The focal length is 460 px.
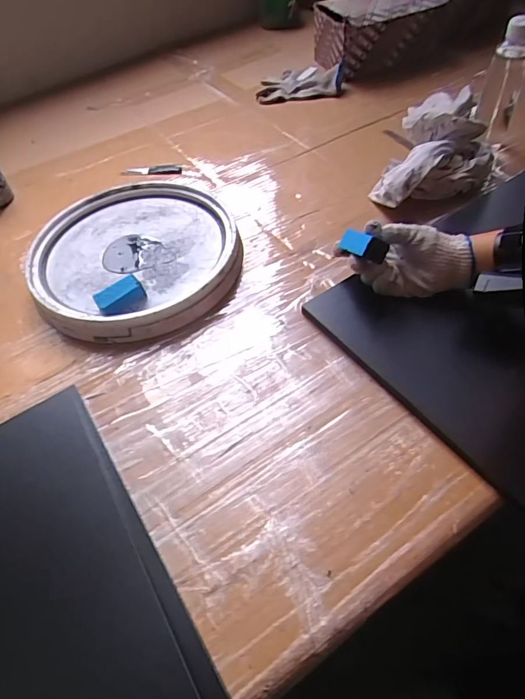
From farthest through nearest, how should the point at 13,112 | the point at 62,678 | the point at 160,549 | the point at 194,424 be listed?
the point at 13,112, the point at 62,678, the point at 194,424, the point at 160,549

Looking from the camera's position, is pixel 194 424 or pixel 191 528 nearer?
pixel 191 528

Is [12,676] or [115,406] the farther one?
[12,676]

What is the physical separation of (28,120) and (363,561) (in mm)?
1091

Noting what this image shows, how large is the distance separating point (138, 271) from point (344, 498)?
408 millimetres

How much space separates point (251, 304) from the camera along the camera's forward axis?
0.605 m

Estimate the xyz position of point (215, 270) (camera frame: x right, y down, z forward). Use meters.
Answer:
(-0.063, -0.105, 0.608)

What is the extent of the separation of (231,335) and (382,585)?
1.048 ft

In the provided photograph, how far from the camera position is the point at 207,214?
70.6cm

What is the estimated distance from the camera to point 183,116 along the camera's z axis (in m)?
0.967

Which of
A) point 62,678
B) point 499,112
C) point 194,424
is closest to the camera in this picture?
point 194,424

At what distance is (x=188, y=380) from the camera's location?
0.537 metres

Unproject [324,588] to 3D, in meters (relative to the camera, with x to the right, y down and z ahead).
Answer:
(0.053, 0.204, 0.390)

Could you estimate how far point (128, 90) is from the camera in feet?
3.504

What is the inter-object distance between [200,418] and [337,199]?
438mm

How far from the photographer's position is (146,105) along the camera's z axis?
3.356ft

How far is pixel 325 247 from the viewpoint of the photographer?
0.669 meters

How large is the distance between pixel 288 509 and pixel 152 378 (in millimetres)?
223

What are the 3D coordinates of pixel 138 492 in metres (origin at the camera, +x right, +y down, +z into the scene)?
(-0.124, 0.143, 0.457)

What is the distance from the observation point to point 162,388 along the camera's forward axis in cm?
53.4

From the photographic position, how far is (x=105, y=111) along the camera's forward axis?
1.031 metres

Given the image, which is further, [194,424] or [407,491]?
[194,424]

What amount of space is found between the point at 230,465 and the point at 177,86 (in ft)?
3.156
